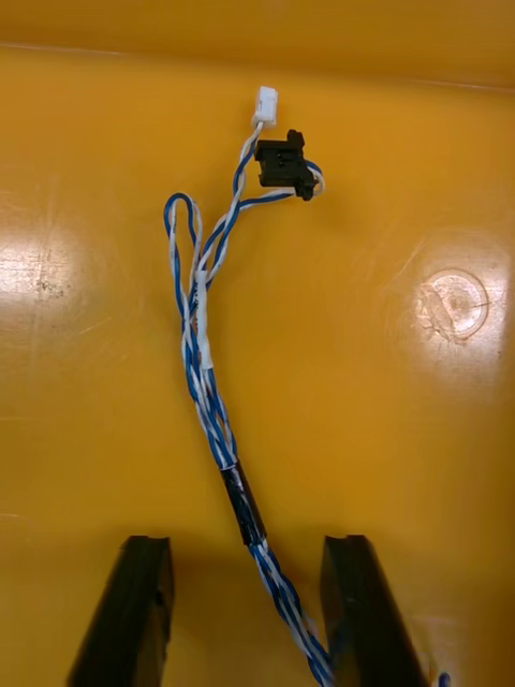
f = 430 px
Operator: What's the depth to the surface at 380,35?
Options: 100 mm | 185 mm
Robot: 100 mm
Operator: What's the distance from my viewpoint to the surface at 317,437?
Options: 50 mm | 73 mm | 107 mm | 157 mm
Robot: 107 mm
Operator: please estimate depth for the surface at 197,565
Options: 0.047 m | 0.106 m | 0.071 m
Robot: 0.106 m
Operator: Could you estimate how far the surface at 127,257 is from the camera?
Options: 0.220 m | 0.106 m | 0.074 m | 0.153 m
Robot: 0.106 m
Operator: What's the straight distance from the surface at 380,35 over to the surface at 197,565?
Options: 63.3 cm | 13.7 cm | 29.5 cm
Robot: 13.7 cm
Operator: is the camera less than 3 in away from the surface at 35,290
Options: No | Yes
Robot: No
